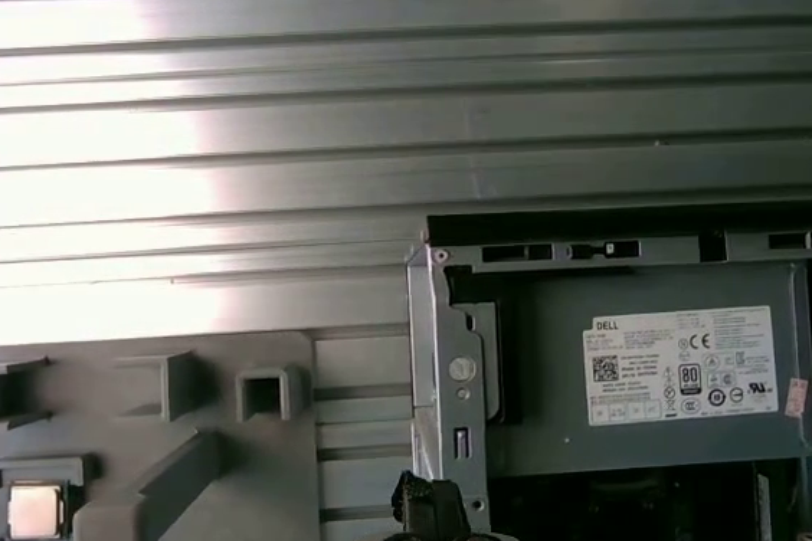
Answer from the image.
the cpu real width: 34 mm
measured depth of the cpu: 350 mm
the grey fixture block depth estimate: 368 mm
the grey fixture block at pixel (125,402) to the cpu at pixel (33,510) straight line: 83 mm
